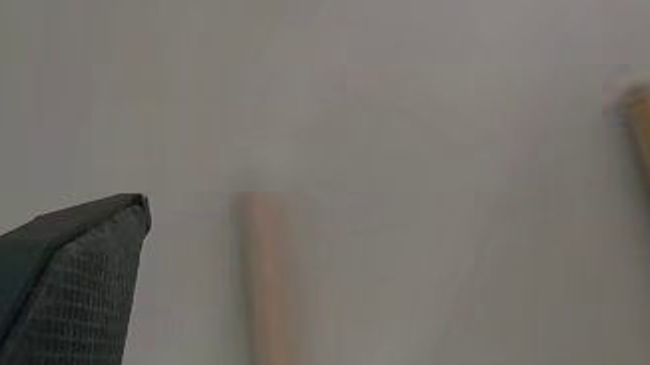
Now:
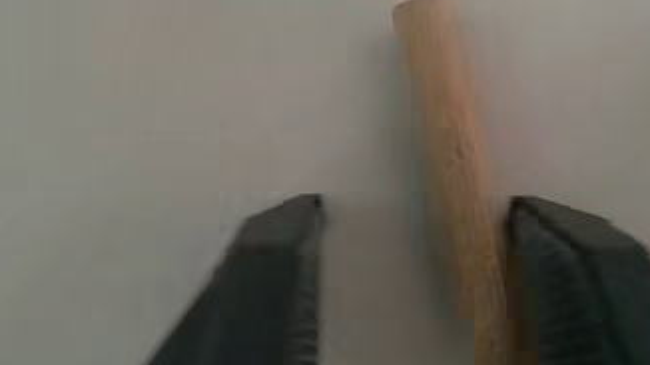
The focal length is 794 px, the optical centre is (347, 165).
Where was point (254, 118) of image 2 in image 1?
[535, 166]
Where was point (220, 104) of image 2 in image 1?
[514, 157]
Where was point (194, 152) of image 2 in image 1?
[504, 186]
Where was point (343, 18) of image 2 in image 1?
[577, 108]
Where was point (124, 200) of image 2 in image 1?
[468, 214]
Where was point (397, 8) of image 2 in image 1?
[613, 103]
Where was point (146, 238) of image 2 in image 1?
[485, 236]
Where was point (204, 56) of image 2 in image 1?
[500, 129]
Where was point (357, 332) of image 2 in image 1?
[612, 287]
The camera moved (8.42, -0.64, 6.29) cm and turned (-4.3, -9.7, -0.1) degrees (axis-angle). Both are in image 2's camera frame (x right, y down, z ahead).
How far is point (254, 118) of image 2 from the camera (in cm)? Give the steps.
In image 1: (535, 166)
Lens distortion: small
Without the rotation = (535, 166) rotated by (4.3, 9.7, 0.1) degrees = (685, 105)
Disparity in x = 685 - 254 = 431 px
Pixels from centre = 685 - 347 = 338 px
Depth = (focal length * move right - pixels from centre * move ahead) / disparity = (794 * 8.42 - 338 * 6.29) / 431 = (6685.48 - 2126.02) / 431 = 4559.46 / 431 = 10.6 cm
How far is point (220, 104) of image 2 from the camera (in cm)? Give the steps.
In image 1: (514, 157)
Lens distortion: small
Without the rotation = (514, 157) rotated by (4.3, 9.7, 0.1) degrees = (662, 96)
Disparity in x = 662 - 220 = 442 px
Pixels from centre = 662 - 347 = 315 px
Depth = (focal length * move right - pixels from centre * move ahead) / disparity = (794 * 8.42 - 315 * 6.29) / 442 = (6685.48 - 1981.35) / 442 = 4704.13 / 442 = 10.6 cm
